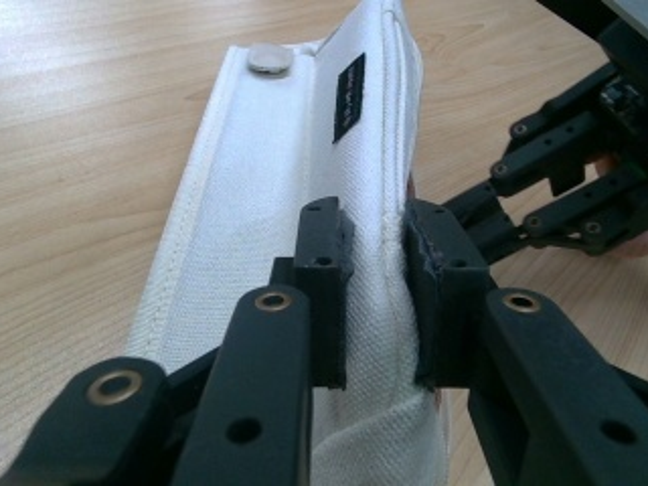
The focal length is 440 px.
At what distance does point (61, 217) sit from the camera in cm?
18.7

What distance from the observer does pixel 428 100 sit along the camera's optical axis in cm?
31.8

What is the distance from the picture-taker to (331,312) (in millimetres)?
85

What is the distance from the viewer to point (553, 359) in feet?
0.197

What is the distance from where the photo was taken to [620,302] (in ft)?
0.793

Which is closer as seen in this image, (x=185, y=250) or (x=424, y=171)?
(x=185, y=250)

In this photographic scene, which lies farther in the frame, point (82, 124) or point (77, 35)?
point (77, 35)

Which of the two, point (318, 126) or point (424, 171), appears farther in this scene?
point (424, 171)

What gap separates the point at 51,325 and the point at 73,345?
12 millimetres

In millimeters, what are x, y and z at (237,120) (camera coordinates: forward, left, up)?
(233, 45, 65)

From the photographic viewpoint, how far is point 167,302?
0.557ft

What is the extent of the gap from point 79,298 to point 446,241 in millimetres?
142

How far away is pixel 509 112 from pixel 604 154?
160 mm

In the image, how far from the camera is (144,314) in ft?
0.543

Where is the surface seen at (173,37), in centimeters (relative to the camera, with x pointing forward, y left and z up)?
(28.3, 9.6, 13.2)

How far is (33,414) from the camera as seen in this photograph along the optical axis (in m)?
0.143

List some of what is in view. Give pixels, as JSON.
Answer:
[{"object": "white pencil case", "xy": [290, 213]}]

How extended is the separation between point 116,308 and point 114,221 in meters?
0.042
